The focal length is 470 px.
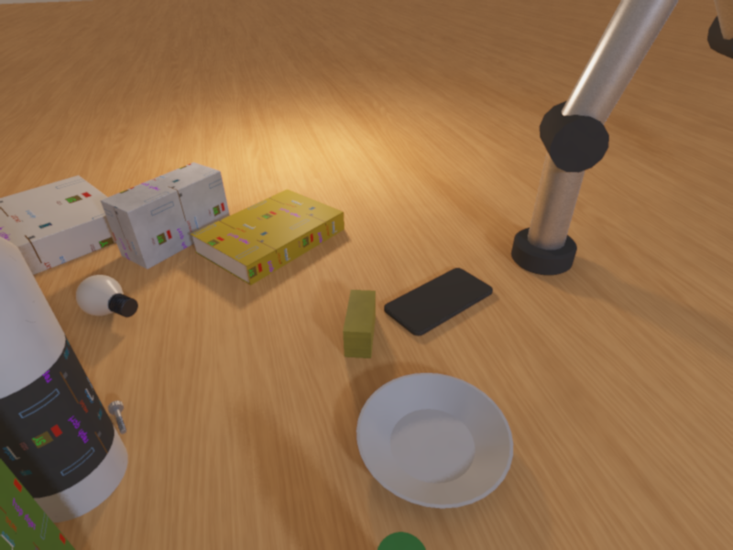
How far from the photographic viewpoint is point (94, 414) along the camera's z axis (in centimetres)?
39.1

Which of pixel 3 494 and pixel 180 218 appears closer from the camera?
pixel 3 494

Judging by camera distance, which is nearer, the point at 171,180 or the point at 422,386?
the point at 422,386

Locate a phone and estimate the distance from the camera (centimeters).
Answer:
(437, 301), 62.5 centimeters

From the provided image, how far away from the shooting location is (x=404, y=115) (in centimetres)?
129.3

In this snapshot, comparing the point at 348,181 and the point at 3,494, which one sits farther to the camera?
the point at 348,181

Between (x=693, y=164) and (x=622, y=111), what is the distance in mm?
375

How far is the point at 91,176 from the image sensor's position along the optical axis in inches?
38.88

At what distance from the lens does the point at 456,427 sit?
470 millimetres

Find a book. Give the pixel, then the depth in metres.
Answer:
(268,235), 0.719 metres

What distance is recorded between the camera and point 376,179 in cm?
96.0

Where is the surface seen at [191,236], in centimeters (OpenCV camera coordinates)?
(-28.5, -6.3, 75.5)

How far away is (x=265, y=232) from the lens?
0.726 metres

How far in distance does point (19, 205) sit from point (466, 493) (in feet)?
2.675

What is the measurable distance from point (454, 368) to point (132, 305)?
16.16 inches

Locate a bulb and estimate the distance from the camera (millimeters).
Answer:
[104,297], 589 millimeters

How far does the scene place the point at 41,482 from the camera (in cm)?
36.8

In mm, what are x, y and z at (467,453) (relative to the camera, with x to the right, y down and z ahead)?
(97, 171, 446)

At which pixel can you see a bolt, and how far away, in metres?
(116, 412), 0.482 metres

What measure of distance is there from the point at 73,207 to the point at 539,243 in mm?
739

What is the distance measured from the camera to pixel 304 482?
0.428 m
